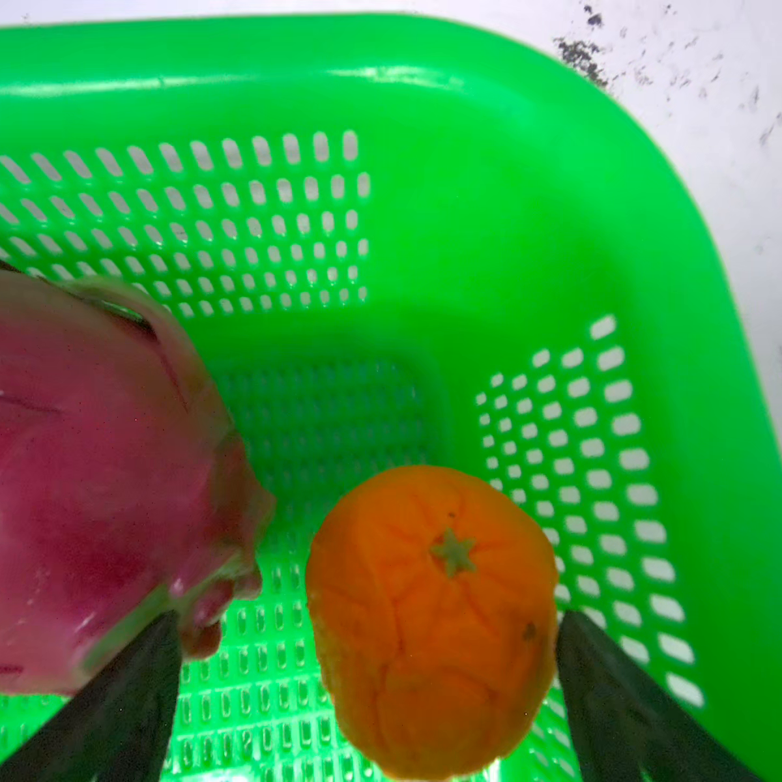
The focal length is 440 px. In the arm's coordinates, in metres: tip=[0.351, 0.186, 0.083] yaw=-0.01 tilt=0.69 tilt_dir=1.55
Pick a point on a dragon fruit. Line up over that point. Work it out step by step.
Dragon fruit: pixel (17, 495)
Going straight down, the gripper lands at: (374, 634)
Offset right in the image: about -0.068 m
Offset up in the image: about 0.027 m
Image right, in the arm's axes = (cos(yaw), sin(yaw)) = (cos(-0.01), sin(-0.01)) = (1.000, -0.010)
Image up, in the arm's axes = (-sin(yaw), cos(yaw)) = (0.010, 1.000)
Move = offset right * image right + offset up * image up = -0.068 * (1.000, -0.010) + 0.027 * (0.010, 1.000) = (-0.068, 0.028) m
New position = tip + move = (0.351, 0.186) + (-0.068, 0.028) = (0.283, 0.214) m
Length of the move = sqrt((-0.068)^2 + 0.028^2) = 0.074 m
Lined up already (within 0.02 m)? 0.074 >= 0.02, so no
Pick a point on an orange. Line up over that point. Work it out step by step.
Orange: pixel (429, 568)
Going straight down, the gripper lands at: (374, 634)
Offset right in the image: about 0.012 m
Offset up in the image: about 0.013 m
Image right, in the arm's axes = (cos(yaw), sin(yaw)) = (cos(-0.01), sin(-0.01)) = (1.000, -0.010)
Image up, in the arm's axes = (-sin(yaw), cos(yaw)) = (0.010, 1.000)
Move = offset right * image right + offset up * image up = 0.012 * (1.000, -0.010) + 0.013 * (0.010, 1.000) = (0.012, 0.013) m
New position = tip + move = (0.351, 0.186) + (0.012, 0.013) = (0.363, 0.199) m
Length of the move = sqrt(0.012^2 + 0.013^2) = 0.018 m
Lined up already (within 0.02 m)? 0.018 < 0.02, so yes
